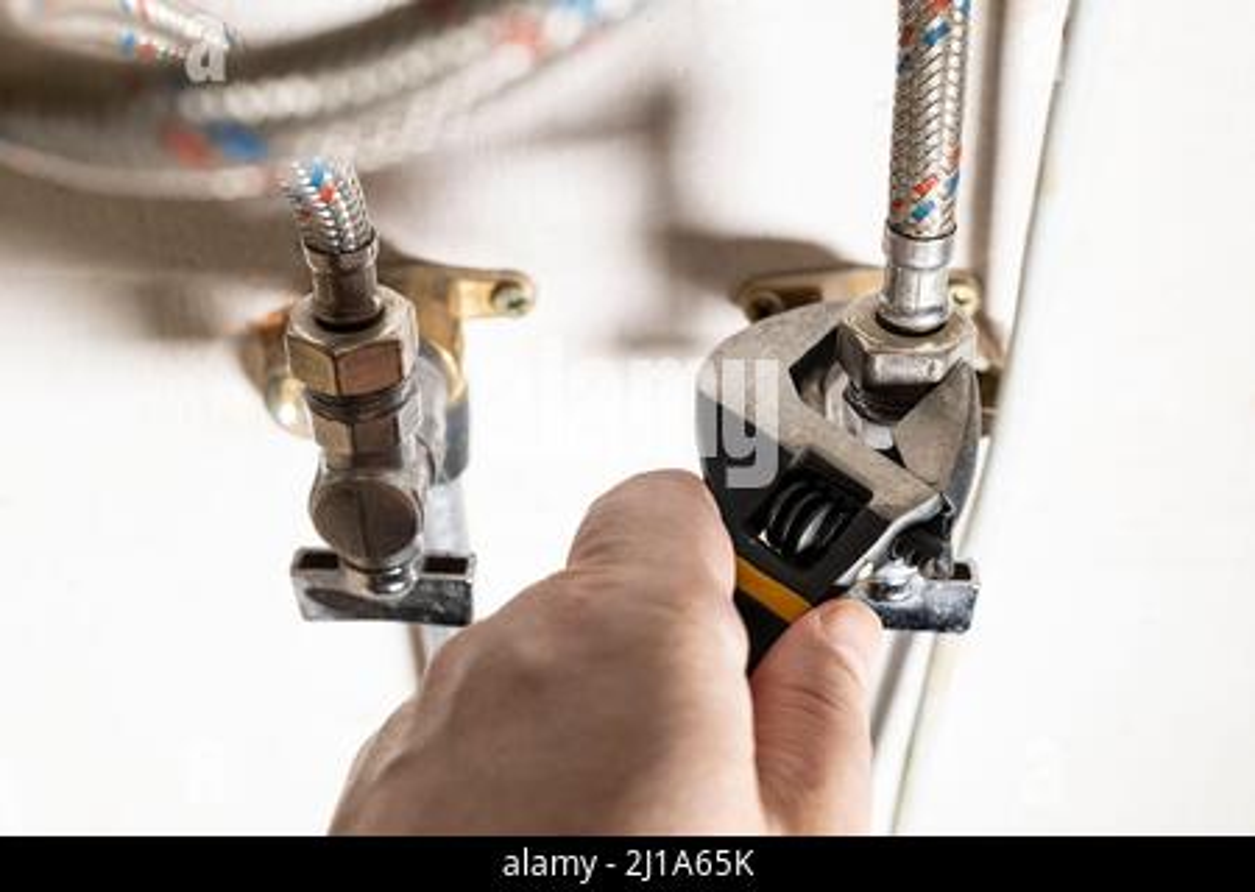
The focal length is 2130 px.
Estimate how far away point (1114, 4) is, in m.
0.389
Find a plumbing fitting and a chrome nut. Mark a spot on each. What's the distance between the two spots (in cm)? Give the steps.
Plumbing fitting: at (369, 425), depth ≈ 41.2 cm
Chrome nut: at (899, 349), depth ≈ 40.1 cm
Gap across the image ≈ 10.2 cm
Depth gap = 41.2 - 40.1 = 1.1 cm
Straight-line distance = √(gap across the image² + depth gap²) = √(10.2² + 1.1²) = 10.3 cm
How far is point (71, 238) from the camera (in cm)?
42.1
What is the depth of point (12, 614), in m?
0.492
